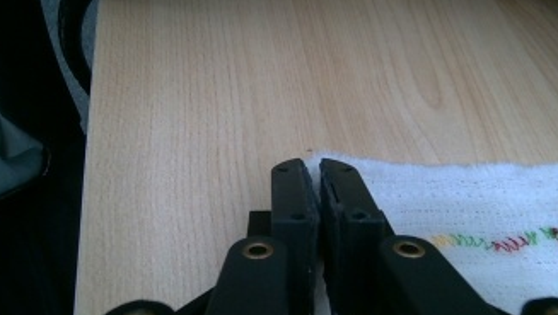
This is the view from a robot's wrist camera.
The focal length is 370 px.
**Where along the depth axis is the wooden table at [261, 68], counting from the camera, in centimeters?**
14.5 centimeters or so.

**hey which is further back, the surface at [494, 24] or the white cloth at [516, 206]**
The surface at [494, 24].

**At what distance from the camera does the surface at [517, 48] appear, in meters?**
I'd say 0.154 meters.

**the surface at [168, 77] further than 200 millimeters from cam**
No.

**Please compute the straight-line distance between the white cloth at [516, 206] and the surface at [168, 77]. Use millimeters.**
Somewhere around 130 millimeters.

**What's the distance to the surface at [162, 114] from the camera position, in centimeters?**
Around 13.4 centimeters.

